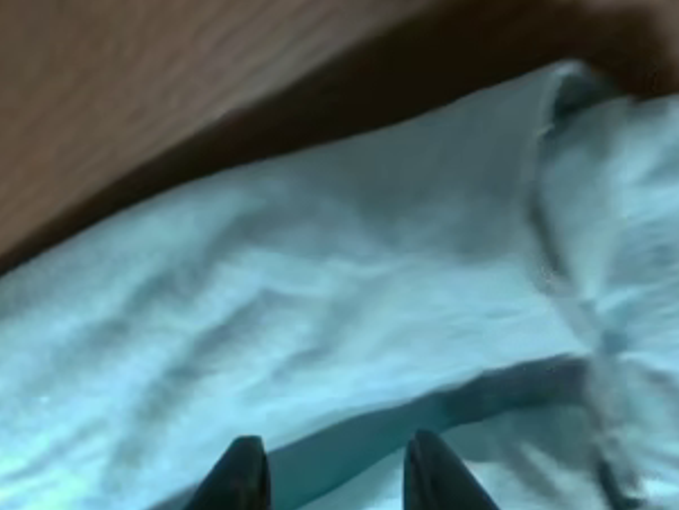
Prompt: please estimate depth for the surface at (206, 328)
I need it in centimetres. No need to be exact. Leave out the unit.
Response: 17

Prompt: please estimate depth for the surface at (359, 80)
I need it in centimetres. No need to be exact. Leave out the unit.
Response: 15

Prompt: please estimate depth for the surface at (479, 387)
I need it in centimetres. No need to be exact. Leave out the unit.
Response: 18

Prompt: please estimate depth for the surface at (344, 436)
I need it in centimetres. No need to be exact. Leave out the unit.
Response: 19

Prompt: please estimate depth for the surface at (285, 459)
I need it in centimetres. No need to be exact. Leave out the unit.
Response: 20

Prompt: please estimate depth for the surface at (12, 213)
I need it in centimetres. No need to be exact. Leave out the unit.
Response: 17

